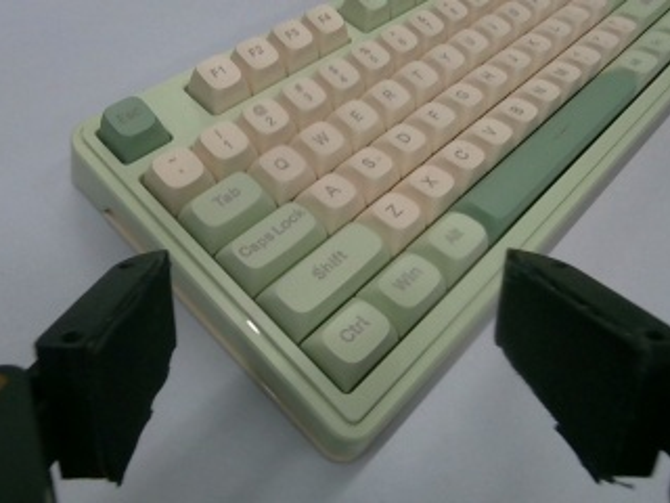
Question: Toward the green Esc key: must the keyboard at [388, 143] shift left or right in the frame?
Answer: Left.

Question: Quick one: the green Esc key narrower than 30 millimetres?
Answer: Yes.

